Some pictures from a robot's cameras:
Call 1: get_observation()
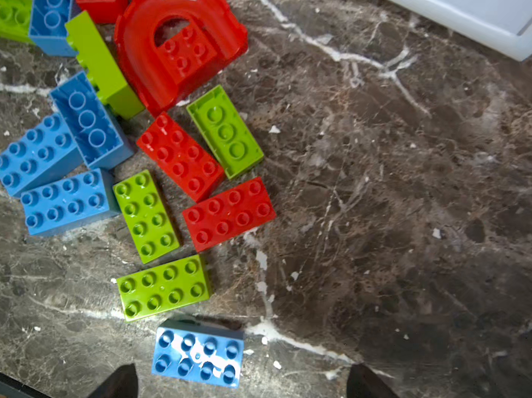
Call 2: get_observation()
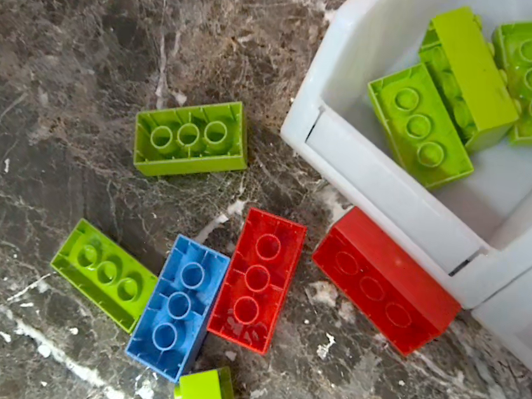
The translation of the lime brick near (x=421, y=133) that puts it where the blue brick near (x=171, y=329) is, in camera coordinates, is 0.133 metres left, 0.098 metres down and 0.002 metres forward.
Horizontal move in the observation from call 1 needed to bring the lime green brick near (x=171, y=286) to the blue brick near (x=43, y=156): left.
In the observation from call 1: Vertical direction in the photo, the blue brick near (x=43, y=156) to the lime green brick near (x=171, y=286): down.
